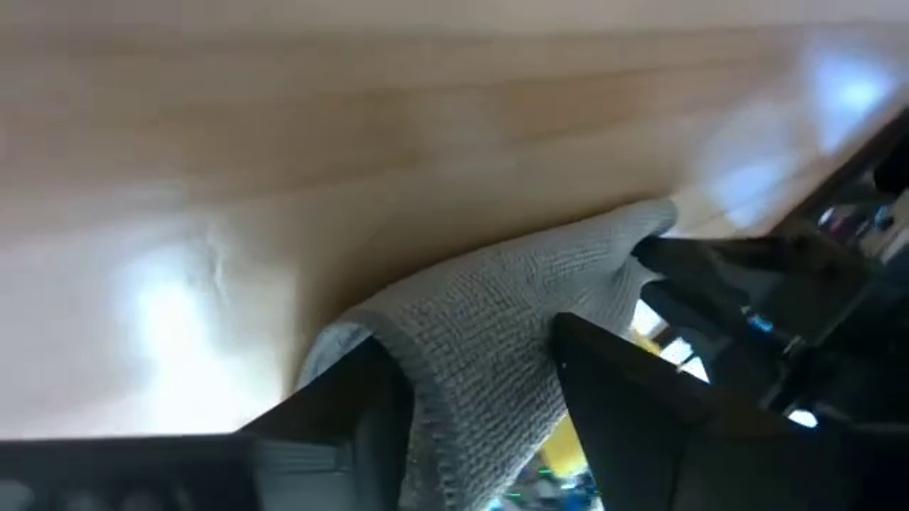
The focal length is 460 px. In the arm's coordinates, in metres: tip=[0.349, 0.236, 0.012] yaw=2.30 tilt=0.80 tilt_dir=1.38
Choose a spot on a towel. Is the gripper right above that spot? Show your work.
Towel: pixel (476, 356)
Where the gripper would land: (499, 335)
Gap right in the image ≈ -0.011 m
Gap up in the image ≈ 0.015 m, ignoring height (the point only appears below the landing spot because of the viewpoint)
Image right, in the arm's axes = (cos(yaw), sin(yaw)) = (cos(2.30), sin(2.30)) = (-0.666, 0.746)
Image up, in the arm's axes = (-sin(yaw), cos(yaw)) = (-0.746, -0.666)
Move = gap right × image right + gap up × image up = -0.011 × (-0.666, 0.746) + 0.015 × (-0.746, -0.666) = (-0.004, -0.018) m
Target = tip + move = (0.349, 0.236) + (-0.004, -0.018) = (0.345, 0.218) m
Length of the move = √((-0.004)² + (-0.018)²) = 0.018 m
Lined up (within 0.02 m)? 0.018 < 0.02, so yes
